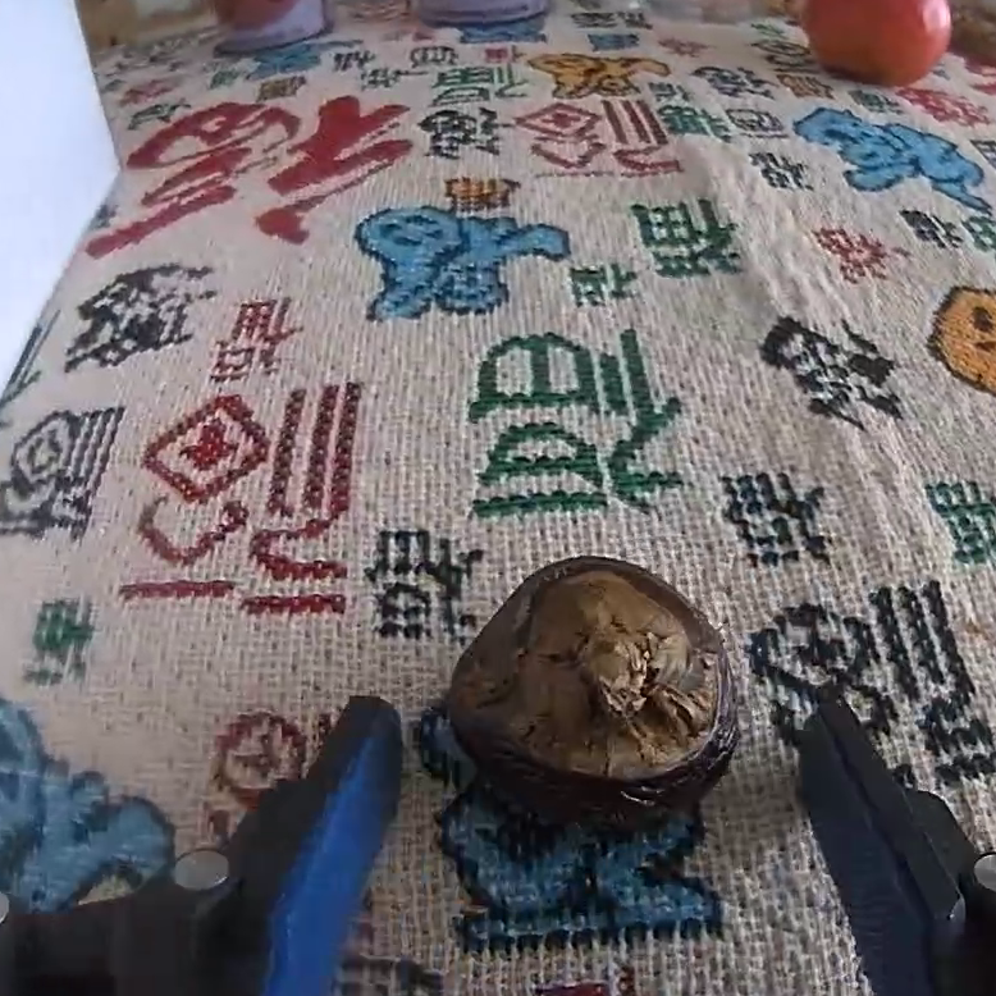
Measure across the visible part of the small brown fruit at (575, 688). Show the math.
True size ≈ 4.0 cm
Opposite edges: (492, 617), (702, 797)
Apparent size = √((702 − 492)² + (797 − 617)²) = 277 px
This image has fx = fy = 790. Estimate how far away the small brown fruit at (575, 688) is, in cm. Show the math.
Distance from the camera = focal length × true size ÷ apparent size = 790 × 4.0 ÷ 277 = 11.4 cm
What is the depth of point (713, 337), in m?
0.189
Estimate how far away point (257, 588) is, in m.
0.142
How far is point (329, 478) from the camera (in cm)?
15.9
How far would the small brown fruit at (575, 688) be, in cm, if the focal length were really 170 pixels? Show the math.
Distance from the camera = focal length × true size ÷ apparent size = 170 × 4.0 ÷ 277 = 2.5 cm
